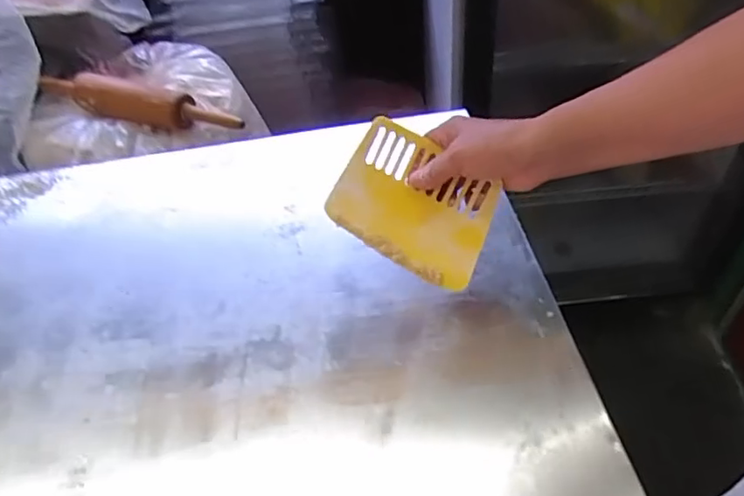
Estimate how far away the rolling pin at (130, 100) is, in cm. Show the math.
Opposite edges: (40, 78), (243, 129)
Physical size ≈ 29.9 cm
Size in pixels = √((243 − 40)² + (129 − 78)²) = 209 px
Focal length ≈ 590 px
Distance = focal length × physical size ÷ size in pixels = 590 × 29.9 ÷ 209 = 84.4 cm
